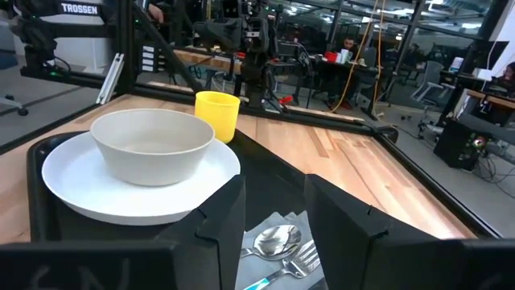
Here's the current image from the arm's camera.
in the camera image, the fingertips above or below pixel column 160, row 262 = above
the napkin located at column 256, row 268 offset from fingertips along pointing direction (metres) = 0.116
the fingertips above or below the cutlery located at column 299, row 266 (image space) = above
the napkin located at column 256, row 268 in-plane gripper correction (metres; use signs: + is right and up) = (-0.011, -0.164)
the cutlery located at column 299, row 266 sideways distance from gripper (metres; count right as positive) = +0.037
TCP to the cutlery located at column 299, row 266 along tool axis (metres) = 0.126
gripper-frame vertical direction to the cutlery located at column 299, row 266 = down
